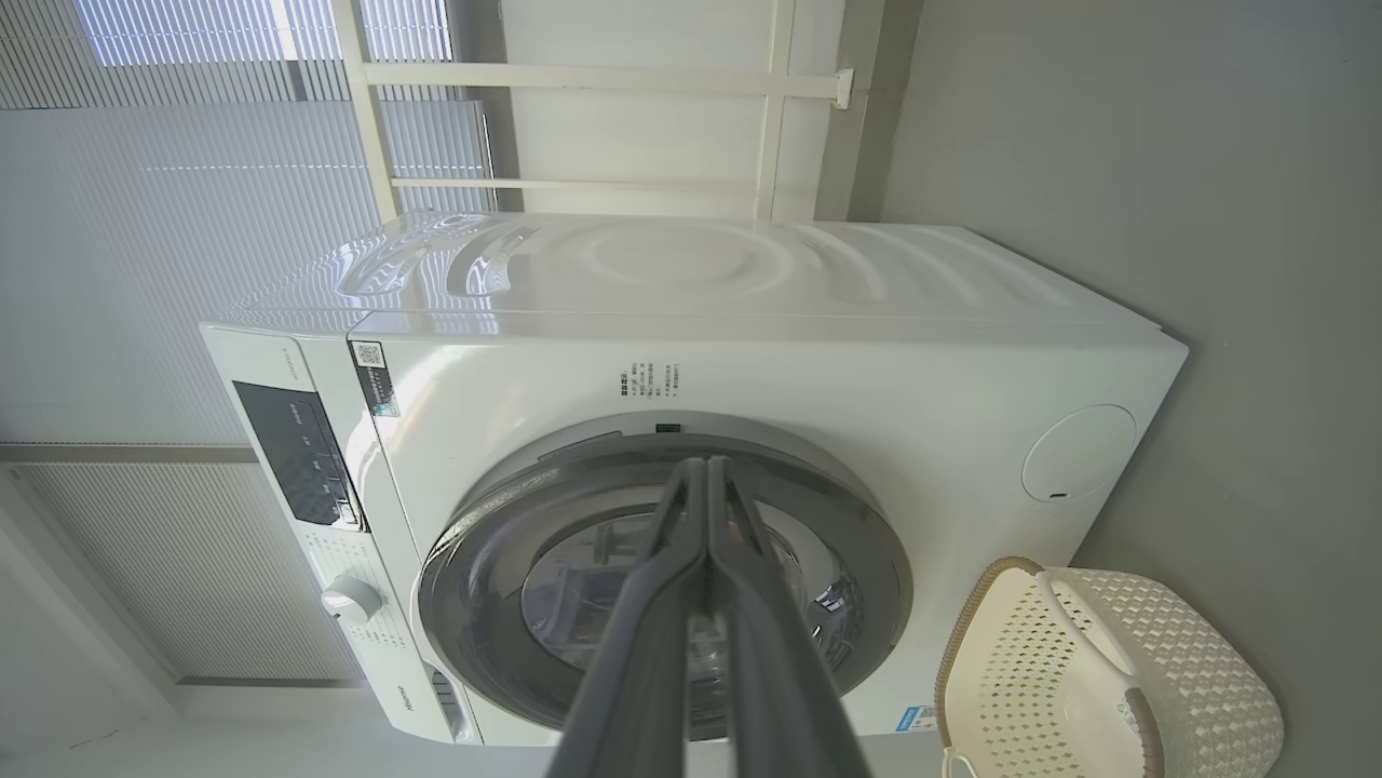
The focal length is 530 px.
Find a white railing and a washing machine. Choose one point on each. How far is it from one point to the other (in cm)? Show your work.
White railing: at (774, 82), depth ≈ 97.5 cm
Washing machine: at (487, 371), depth ≈ 39.4 cm
Offset across the image ≈ 63.7 cm
Depth offset = 97.5 − 39.4 = 58.1 cm
Distance = √(offset across the image² + depth offset²) = √(63.7² + 58.1²) = 86.2 cm
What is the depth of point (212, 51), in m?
0.92
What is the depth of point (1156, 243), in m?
0.46
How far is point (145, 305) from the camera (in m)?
1.12
